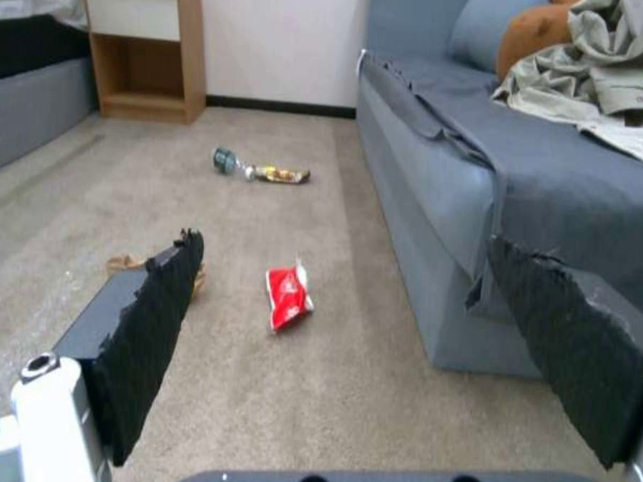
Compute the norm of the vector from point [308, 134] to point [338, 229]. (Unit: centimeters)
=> 74.8 cm
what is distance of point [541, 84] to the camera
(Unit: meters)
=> 0.819 m
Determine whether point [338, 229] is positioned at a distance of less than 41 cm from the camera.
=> Nope
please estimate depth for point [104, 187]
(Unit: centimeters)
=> 107.2 cm
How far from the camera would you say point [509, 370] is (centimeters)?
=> 64.7 cm
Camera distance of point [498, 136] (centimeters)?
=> 59.2 cm
